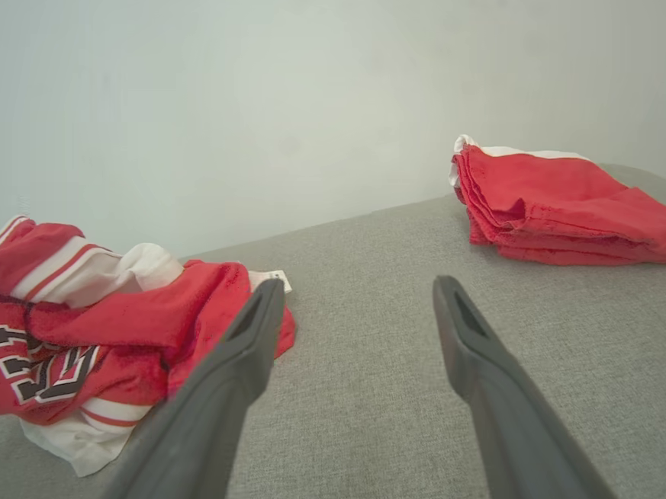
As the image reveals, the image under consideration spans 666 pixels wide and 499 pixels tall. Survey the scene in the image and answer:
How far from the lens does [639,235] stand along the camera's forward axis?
0.744 ft

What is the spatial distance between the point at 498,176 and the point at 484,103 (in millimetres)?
293

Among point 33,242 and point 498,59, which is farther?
point 498,59

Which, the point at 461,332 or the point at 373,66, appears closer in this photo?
the point at 461,332

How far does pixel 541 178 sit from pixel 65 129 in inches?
26.47

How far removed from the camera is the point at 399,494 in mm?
165

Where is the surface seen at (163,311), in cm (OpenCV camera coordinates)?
(-11.1, 4.2, 25.8)

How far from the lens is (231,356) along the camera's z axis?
8.2cm

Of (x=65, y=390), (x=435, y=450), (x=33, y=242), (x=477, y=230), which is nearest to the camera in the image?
(x=435, y=450)

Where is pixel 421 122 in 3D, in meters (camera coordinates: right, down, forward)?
(0.140, -0.197, 0.582)

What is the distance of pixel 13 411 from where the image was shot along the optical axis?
8.13 inches

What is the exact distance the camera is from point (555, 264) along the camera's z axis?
0.880 feet

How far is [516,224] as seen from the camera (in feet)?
0.827

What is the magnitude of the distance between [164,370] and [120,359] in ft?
0.088

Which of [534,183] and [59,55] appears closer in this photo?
[534,183]

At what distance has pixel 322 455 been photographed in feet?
0.635

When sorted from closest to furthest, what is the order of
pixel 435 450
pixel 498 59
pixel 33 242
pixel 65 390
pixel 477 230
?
pixel 435 450 → pixel 65 390 → pixel 33 242 → pixel 477 230 → pixel 498 59

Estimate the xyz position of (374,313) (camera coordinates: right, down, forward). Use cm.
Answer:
(3.2, 4.8, 27.8)

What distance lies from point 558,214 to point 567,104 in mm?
431

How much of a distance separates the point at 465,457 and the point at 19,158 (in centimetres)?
76.8

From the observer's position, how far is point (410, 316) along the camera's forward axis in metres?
0.264

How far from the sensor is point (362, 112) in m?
0.583

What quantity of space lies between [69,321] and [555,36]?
66.1 centimetres
